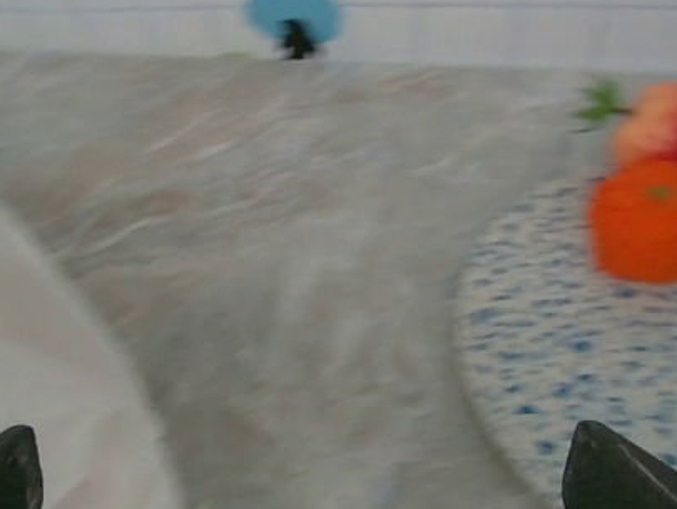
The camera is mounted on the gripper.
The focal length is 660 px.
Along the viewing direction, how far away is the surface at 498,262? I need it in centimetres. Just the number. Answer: 38.0
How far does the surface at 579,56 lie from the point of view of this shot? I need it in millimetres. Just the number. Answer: 513
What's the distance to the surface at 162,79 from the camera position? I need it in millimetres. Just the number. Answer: 575
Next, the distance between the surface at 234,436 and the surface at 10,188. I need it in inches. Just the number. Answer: 12.0
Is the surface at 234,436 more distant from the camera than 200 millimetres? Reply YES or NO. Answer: YES
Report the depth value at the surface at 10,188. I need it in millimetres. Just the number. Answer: 505
